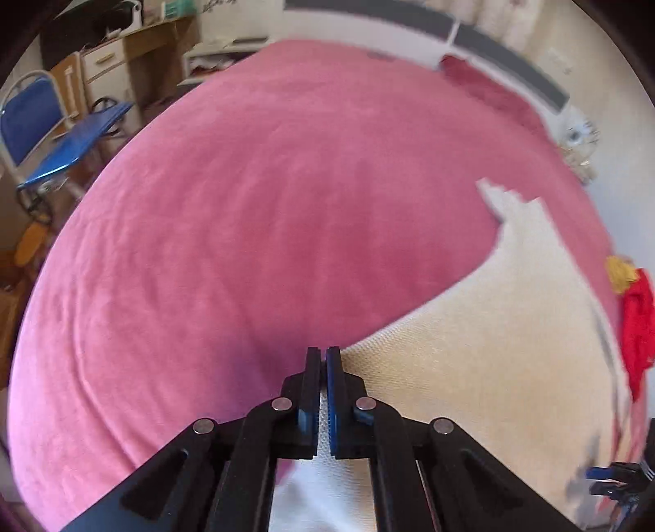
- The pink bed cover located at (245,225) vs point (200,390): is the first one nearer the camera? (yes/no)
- No
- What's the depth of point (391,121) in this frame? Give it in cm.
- Point (391,121) sits about 38.5cm away.
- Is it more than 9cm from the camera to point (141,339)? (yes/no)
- Yes
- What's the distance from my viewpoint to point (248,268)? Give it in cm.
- Maybe 21.7cm.
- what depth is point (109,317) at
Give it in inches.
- Looks like 7.3in.
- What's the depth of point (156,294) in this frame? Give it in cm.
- Looks like 20.1cm.
